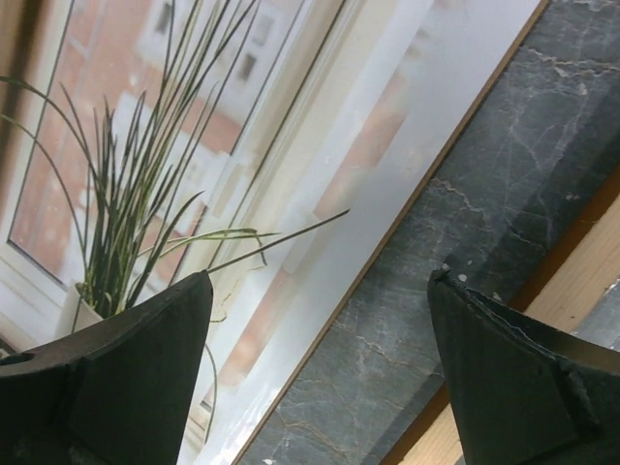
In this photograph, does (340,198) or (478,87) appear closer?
(478,87)

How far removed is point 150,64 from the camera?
7.13 inches

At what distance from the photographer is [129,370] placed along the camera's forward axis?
0.087 meters

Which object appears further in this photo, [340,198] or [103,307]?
[103,307]

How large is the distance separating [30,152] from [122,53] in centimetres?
7.8

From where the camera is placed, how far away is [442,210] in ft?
0.493

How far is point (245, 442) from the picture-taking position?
20.6 centimetres

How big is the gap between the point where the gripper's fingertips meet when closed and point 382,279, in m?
0.029

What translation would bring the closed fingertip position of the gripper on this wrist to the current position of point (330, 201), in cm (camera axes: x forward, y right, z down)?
(1.5, 0.5, -3.0)

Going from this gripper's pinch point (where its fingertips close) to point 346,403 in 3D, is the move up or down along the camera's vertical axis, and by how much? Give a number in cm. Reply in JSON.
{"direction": "down", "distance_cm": 5.7}

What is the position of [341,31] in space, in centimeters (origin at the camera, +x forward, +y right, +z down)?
(15.0, 1.1, -7.2)

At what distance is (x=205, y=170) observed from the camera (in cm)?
18.2

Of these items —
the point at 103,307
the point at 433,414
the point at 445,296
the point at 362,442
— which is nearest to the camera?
the point at 445,296

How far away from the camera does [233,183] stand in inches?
7.02

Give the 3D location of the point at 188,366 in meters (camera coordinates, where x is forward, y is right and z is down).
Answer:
(0.123, -0.035, 0.039)

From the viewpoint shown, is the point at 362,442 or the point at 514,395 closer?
the point at 514,395

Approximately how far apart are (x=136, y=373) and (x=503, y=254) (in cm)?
12.1

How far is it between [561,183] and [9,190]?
262mm

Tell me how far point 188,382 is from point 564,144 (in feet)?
0.454

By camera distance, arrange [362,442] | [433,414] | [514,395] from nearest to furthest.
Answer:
[514,395], [433,414], [362,442]

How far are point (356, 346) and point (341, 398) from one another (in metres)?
0.027

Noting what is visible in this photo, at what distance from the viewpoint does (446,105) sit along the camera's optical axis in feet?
0.468

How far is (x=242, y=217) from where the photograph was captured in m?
0.180

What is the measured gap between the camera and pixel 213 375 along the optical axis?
0.204 metres

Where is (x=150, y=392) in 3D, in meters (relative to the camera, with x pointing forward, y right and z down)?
(0.097, -0.037, 0.037)

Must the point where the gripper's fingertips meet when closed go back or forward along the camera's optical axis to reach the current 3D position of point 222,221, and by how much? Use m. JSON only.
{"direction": "forward", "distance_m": 0.035}

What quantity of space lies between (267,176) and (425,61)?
7.4cm
